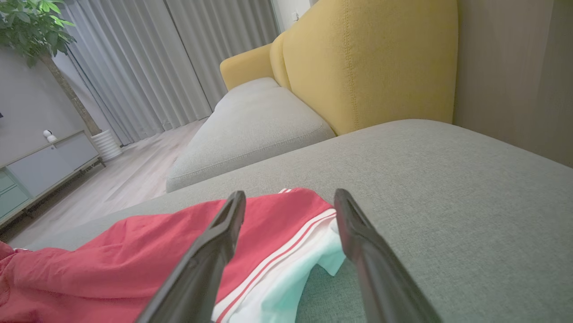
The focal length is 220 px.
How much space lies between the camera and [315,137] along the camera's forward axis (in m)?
0.67

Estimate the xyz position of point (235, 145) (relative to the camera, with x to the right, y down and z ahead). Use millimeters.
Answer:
(-161, -108, 695)

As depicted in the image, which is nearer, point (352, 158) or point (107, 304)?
point (107, 304)

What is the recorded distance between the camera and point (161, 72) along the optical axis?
3274 millimetres

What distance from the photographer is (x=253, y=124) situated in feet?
2.56

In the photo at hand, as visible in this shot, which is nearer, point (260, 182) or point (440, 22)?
point (260, 182)

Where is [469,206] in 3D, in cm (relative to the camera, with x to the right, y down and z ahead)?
(18.1, 2.6, 21.5)

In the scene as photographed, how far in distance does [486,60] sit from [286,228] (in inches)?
23.50

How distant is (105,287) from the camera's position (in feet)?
0.67

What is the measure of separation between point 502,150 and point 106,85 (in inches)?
173.98

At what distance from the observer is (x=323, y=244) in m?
0.17

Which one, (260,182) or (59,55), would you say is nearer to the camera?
(260,182)

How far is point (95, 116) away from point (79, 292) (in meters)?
4.07

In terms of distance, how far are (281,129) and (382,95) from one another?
29.8 cm

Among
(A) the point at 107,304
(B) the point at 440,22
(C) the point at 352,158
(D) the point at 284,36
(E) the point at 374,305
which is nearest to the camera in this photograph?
(E) the point at 374,305

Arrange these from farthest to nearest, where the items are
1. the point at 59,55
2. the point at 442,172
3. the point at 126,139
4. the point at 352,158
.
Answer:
the point at 126,139
the point at 59,55
the point at 352,158
the point at 442,172

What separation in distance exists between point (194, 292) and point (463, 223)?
234 millimetres

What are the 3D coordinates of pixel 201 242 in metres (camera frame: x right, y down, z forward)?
(-0.030, 0.023, 0.079)

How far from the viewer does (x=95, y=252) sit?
0.23 metres

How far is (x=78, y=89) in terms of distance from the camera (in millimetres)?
2967

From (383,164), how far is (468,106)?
446 mm

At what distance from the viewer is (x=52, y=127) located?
2.51 meters

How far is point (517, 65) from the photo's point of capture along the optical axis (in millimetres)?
413
